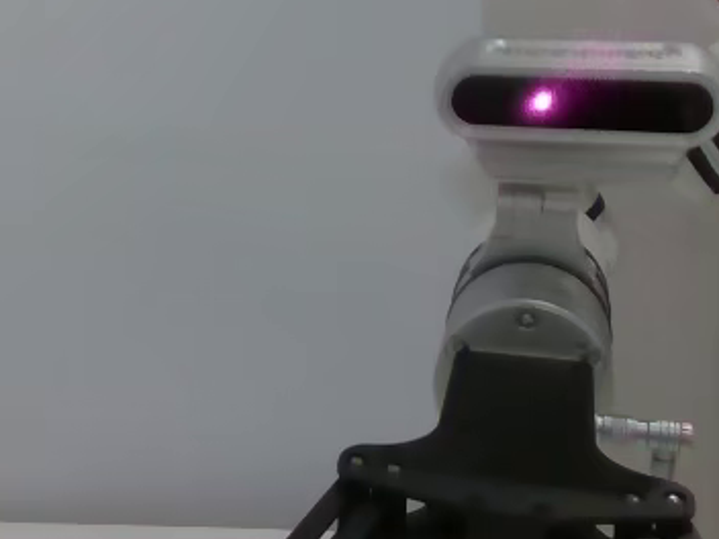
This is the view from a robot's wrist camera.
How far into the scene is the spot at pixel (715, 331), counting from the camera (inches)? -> Roughly 72.5 in.
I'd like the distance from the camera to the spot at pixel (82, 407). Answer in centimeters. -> That's 84.7 cm.
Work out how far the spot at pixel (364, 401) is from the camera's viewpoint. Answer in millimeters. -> 841 mm from the camera.
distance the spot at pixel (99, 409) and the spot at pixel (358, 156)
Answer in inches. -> Best guess: 9.7 in.
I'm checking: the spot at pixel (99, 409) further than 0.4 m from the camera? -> Yes
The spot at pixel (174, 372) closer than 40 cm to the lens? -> No
